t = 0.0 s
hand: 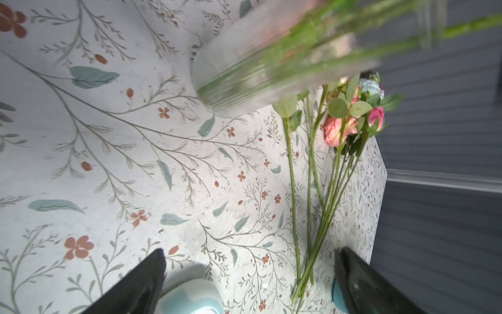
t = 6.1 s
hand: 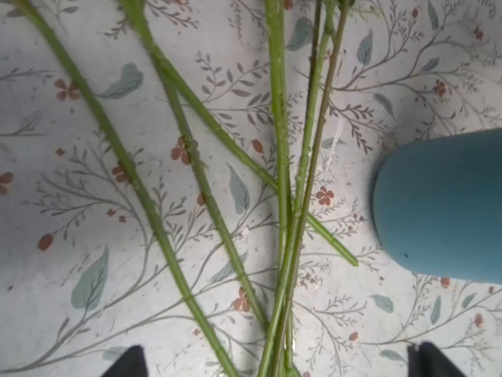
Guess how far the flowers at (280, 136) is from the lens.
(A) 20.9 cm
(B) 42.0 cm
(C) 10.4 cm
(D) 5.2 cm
A

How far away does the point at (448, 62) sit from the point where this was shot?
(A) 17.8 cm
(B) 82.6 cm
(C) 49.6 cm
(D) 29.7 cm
D

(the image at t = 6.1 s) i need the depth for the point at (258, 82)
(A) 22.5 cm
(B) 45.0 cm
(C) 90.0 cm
A

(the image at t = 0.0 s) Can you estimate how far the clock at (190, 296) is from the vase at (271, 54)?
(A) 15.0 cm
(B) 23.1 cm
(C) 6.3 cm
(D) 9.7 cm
B

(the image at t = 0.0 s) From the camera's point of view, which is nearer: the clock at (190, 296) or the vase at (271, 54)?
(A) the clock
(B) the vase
B

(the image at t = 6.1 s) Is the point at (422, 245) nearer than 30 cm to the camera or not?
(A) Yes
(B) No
A

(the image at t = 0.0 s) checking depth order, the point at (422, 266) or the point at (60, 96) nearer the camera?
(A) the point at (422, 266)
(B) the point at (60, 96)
B

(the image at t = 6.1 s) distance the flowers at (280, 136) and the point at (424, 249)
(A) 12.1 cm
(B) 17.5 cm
A

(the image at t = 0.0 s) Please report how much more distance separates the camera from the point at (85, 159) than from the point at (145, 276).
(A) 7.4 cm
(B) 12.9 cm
A

